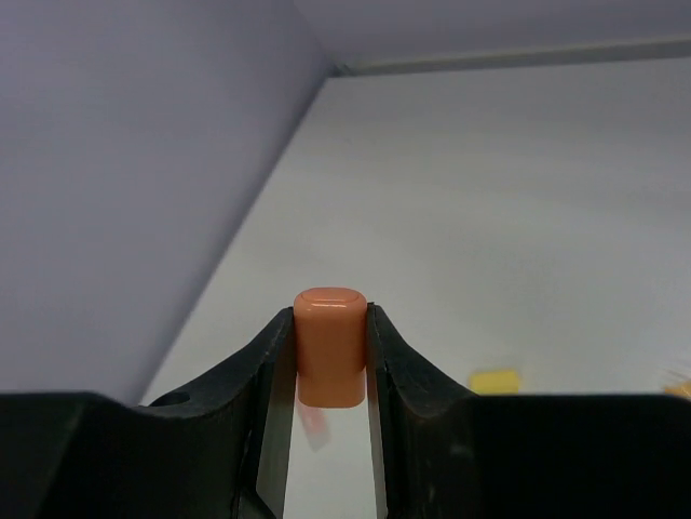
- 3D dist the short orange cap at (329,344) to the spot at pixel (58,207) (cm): 54
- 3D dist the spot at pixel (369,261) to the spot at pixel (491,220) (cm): 15
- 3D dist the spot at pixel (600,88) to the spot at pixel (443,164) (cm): 19
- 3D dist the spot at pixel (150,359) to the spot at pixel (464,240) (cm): 52
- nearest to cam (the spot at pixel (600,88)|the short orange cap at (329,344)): short orange cap at (329,344)
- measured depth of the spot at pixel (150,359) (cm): 67
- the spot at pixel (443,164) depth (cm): 54
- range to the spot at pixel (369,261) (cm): 53
